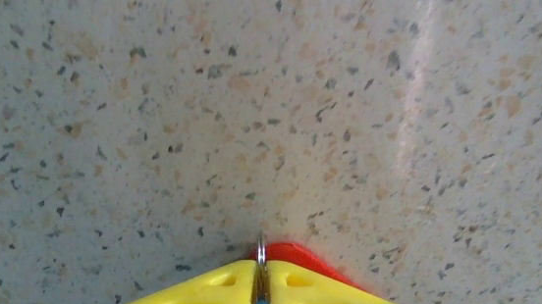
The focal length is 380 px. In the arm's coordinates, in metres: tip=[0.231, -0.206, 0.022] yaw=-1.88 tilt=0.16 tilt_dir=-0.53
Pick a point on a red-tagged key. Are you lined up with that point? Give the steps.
Red-tagged key: pixel (302, 257)
Where the gripper would land: (260, 251)
Offset right in the picture ≈ 0.012 m
Offset up in the picture ≈ -0.001 m
Picture right, in the arm's axes = (cos(yaw), sin(yaw)) = (cos(-1.88), sin(-1.88)) = (-0.304, -0.953)
Picture up, in the arm's axes = (-sin(yaw), cos(yaw)) = (0.953, -0.304)
Move = offset right * picture right + offset up * picture up = 0.012 * (-0.304, -0.953) + (-0.001) * (0.953, -0.304) = (-0.005, -0.011) m
Goal = tip + move = (0.231, -0.206) + (-0.005, -0.011) = (0.226, -0.217) m
Length of the move = sqrt((-0.005)^2 + (-0.011)^2) = 0.012 m
Lined up (within 0.02 m)? 0.012 < 0.02, so yes
